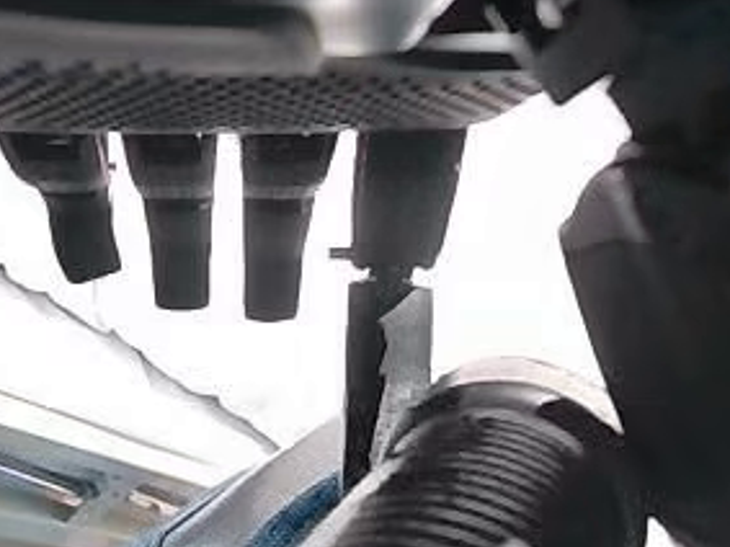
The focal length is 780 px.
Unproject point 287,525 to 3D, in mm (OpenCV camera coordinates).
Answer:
(-21, 71, 213)

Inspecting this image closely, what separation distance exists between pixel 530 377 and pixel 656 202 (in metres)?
0.05

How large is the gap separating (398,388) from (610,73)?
0.06 m

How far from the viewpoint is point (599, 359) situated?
3.34 inches

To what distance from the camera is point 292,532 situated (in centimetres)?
21.3

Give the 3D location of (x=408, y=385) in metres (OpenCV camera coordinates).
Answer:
(0.007, 0.018, 0.125)

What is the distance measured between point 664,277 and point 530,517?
1.13 inches

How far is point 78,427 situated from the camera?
1.425 ft

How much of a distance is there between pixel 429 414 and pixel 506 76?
2.00 inches

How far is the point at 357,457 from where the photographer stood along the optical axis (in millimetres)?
131

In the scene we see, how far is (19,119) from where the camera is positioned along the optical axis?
77 millimetres

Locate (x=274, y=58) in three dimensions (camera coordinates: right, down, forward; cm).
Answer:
(-0.7, -1.7, 6.5)

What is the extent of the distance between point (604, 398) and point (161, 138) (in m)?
0.07

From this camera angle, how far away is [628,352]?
79 mm

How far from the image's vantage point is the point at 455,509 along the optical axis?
0.277 ft

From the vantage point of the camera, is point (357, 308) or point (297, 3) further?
point (357, 308)

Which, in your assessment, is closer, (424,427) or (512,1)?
(512,1)

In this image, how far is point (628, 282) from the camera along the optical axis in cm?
7.6

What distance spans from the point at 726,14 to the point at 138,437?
457 mm

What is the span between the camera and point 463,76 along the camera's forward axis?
0.08 m
